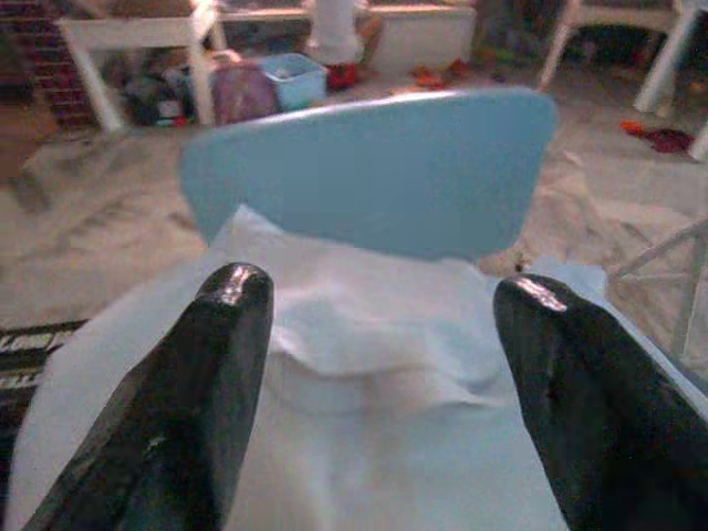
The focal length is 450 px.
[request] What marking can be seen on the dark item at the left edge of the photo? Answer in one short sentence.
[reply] It has pale capital lettering on a black background.
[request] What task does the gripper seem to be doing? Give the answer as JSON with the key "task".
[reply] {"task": "handling or arranging a white cloth"}
[request] From the camera, how far is the white garment seen at column 375, row 365? No need to be exact.
[reply] About 20 cm.
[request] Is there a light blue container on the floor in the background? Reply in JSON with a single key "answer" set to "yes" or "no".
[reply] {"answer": "yes"}
